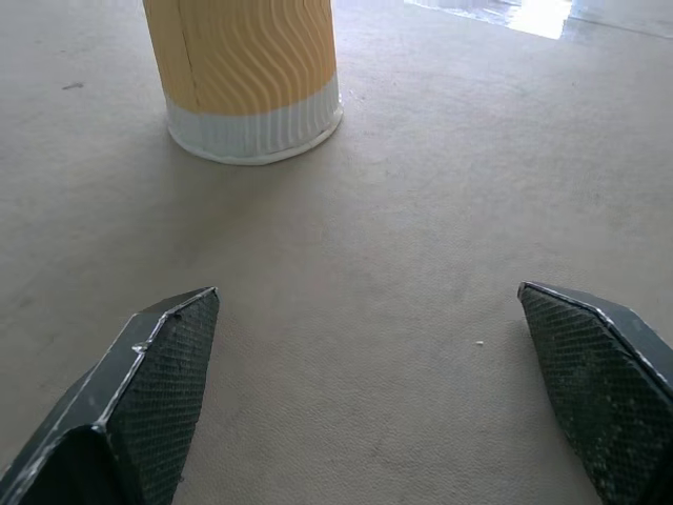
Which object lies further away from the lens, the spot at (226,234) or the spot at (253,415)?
The spot at (226,234) is deeper.

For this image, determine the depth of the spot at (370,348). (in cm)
That's 10.0 cm.

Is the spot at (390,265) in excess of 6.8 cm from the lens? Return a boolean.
true

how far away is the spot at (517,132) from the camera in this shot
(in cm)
15.8 cm from the camera.

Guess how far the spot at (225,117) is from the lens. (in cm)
Close to 13.3 cm.

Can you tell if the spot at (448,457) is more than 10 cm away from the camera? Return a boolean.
false

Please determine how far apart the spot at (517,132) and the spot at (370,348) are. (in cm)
roughly 11.0 cm

